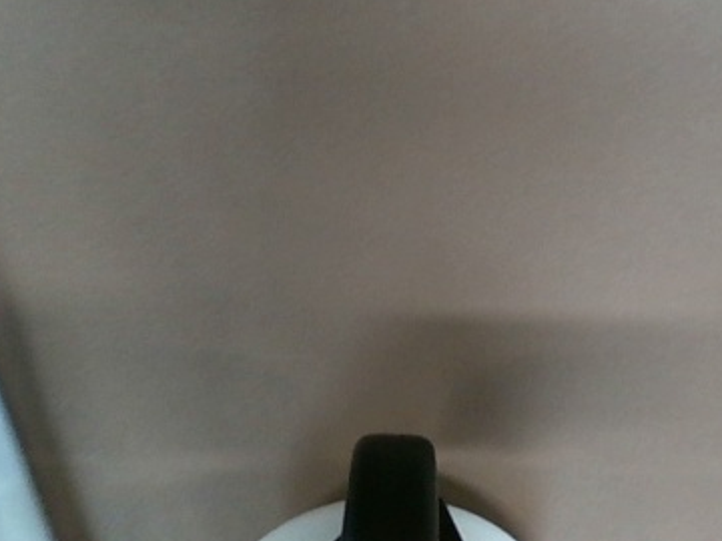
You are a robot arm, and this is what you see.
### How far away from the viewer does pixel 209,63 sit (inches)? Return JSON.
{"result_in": 6.2}

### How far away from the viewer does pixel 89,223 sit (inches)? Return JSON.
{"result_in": 7.0}

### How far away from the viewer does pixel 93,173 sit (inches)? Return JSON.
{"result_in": 6.8}

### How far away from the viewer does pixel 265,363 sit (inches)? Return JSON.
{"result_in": 7.4}

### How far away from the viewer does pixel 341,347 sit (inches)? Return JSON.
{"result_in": 7.2}

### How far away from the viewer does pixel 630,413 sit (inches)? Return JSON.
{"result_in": 7.1}

